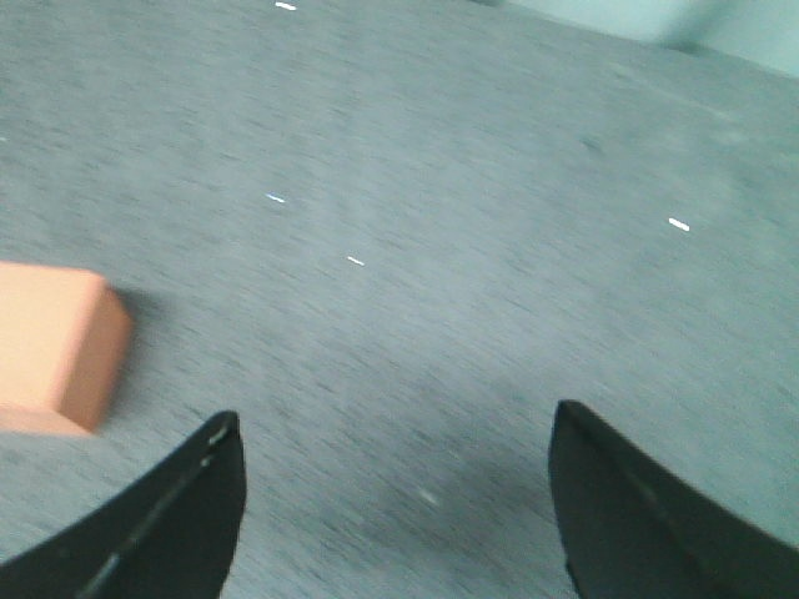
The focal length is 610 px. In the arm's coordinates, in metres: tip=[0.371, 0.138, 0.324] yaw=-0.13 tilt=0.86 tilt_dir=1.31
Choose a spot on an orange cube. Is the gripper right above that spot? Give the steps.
Orange cube: at (65, 325)
Going straight down, the gripper lands at: (348, 551)
Error right in the image: about -0.125 m
Error up in the image: about 0.082 m
Image right, in the arm's axes = (cos(yaw), sin(yaw)) = (cos(-0.13), sin(-0.13)) = (0.992, -0.130)
Image up, in the arm's axes = (-sin(yaw), cos(yaw)) = (0.130, 0.992)
Move = error right * image right + error up * image up = -0.125 * (0.992, -0.130) + 0.082 * (0.130, 0.992) = (-0.113, 0.098) m
Target = tip + move = (0.371, 0.138) + (-0.113, 0.098) = (0.258, 0.236) m
Distance to move = sqrt((-0.113)^2 + 0.098^2) = 0.150 m
Lined up (within 0.02 m)? 0.150 >= 0.02, so no
